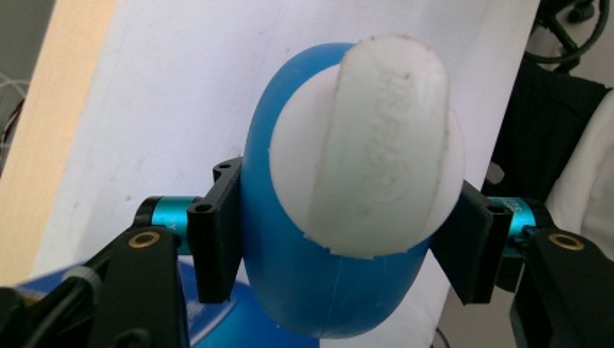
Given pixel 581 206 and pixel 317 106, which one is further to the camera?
pixel 581 206

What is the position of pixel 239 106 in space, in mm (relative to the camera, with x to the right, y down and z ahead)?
(-83, -84, 389)

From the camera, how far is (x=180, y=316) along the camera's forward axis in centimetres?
5.4

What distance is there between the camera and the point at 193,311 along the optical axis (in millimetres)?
284

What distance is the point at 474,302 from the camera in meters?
0.08

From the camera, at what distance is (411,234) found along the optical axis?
0.07 m

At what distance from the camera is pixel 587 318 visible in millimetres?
51

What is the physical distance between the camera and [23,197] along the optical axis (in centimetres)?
41.0

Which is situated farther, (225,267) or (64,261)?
(64,261)

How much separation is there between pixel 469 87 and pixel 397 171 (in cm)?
38.1

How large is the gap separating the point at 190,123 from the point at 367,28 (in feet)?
0.81

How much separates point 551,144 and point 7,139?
1.61 metres

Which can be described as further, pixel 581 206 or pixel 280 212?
pixel 581 206

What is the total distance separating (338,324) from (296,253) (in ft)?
0.09

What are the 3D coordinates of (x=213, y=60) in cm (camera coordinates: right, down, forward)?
(-11.6, -14.2, 39.0)

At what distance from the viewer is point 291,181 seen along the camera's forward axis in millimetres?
68

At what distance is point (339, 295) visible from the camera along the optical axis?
8.3 cm
